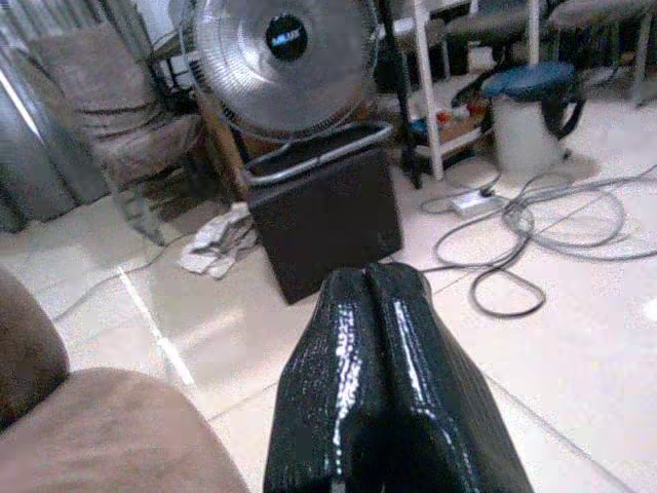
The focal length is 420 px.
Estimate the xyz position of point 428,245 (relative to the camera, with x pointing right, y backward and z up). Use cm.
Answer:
(26.4, -113.7, 0.1)

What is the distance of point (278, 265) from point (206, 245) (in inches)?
16.96

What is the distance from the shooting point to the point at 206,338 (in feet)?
3.416

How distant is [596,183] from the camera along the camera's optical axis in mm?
1183

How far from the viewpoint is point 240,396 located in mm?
859

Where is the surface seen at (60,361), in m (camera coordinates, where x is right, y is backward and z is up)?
(-0.313, -0.482, -0.133)

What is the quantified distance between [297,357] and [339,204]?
95.5 cm

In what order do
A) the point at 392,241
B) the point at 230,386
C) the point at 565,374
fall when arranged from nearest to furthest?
the point at 565,374
the point at 230,386
the point at 392,241

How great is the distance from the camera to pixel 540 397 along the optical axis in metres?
0.699

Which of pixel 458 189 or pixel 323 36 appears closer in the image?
pixel 323 36

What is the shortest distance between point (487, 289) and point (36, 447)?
83.3cm

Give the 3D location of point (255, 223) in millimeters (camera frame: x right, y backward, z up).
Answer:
(-172, -948, 52)

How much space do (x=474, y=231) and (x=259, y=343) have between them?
64.0cm

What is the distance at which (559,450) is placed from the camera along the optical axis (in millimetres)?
623

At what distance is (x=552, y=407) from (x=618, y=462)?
0.109 metres

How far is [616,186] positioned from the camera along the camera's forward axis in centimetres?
114.5

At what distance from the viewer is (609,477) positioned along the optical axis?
1.902 feet

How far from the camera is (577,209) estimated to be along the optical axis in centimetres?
110.4

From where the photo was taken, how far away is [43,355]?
46.1 cm

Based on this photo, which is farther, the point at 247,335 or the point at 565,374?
the point at 247,335

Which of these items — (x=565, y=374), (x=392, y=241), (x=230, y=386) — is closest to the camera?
(x=565, y=374)

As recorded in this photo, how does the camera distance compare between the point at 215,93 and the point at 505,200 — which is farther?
the point at 505,200

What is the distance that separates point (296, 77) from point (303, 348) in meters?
0.973
